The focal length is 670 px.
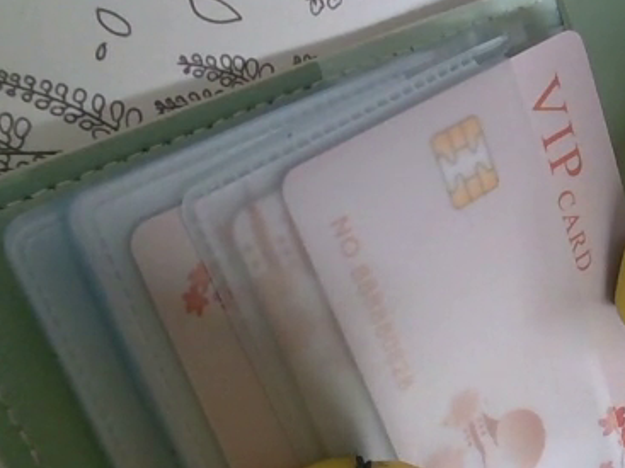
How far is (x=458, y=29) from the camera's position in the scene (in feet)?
0.339

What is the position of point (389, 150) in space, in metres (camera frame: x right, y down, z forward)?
(0.010, -0.011, 0.090)

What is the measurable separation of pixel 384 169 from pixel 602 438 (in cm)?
6.2

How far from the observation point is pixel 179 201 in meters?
0.084

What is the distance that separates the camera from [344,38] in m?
0.098

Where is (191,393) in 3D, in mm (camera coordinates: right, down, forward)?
(-16, 21, 87)

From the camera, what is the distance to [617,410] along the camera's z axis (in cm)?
11.0

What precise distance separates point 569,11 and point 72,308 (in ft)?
0.297

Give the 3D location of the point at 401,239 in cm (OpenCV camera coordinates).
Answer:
(1.2, 0.1, 9.1)

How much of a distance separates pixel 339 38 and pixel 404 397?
5.3cm

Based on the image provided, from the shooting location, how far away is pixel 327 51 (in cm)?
9.7

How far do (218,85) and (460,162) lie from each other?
0.035 metres

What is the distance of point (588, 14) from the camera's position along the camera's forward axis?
111 millimetres

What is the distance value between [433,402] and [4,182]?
0.065 metres

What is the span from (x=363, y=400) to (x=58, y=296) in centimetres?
4.2

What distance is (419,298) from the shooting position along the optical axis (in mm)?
93

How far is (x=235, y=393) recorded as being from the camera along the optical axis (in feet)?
0.289

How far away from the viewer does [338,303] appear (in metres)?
0.089
